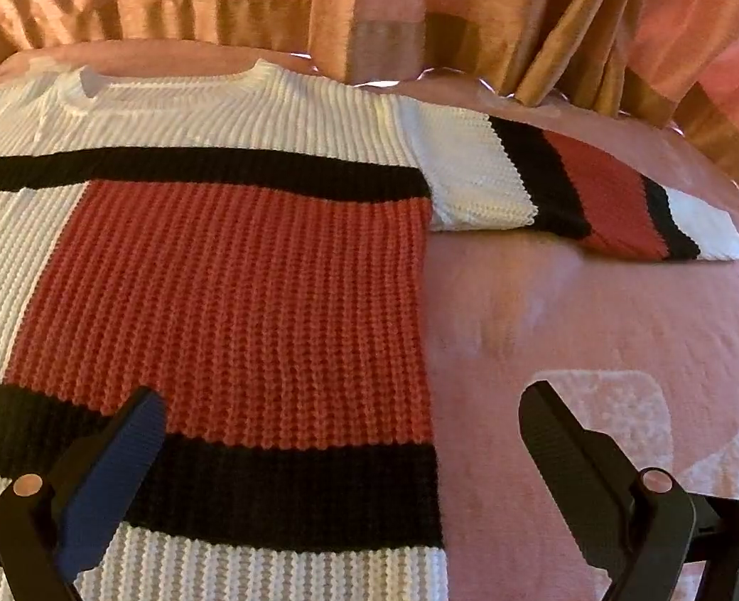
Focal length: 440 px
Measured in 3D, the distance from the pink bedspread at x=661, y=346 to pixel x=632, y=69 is 39.9 centimeters.
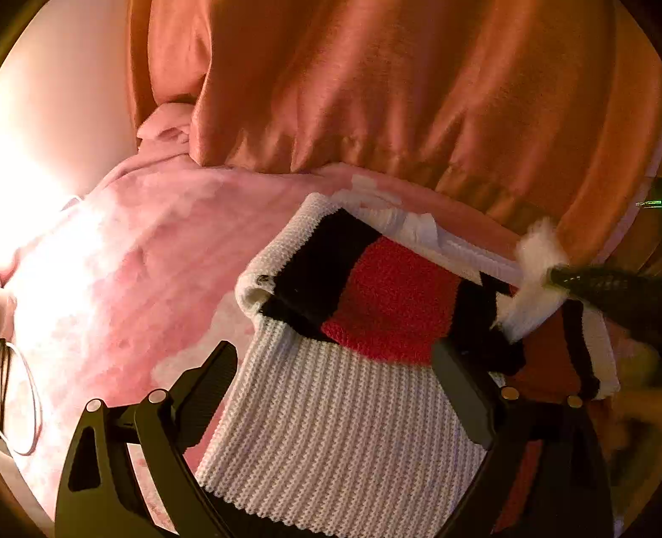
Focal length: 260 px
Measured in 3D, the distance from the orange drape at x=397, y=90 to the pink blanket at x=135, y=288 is 36.5 centimeters.
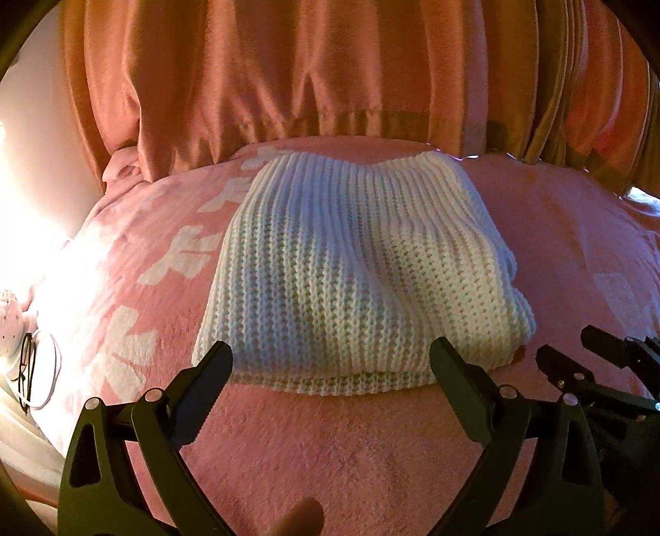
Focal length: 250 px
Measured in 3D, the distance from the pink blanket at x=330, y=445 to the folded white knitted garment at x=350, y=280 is 10.4 centimeters.
